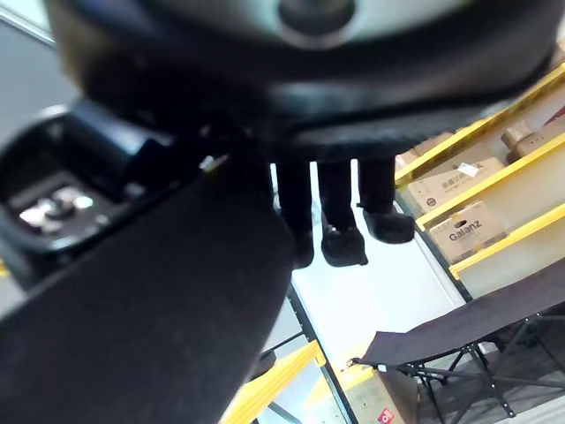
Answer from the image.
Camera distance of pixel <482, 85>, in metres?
Around 0.048 m.
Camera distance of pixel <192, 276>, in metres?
Around 0.052 m.
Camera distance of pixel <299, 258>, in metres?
Around 0.114 m.
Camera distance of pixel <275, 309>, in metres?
Around 0.068 m.
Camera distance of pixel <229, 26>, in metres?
Around 0.041 m.
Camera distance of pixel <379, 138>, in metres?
Around 0.061 m.
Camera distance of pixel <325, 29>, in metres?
Around 0.042 m.
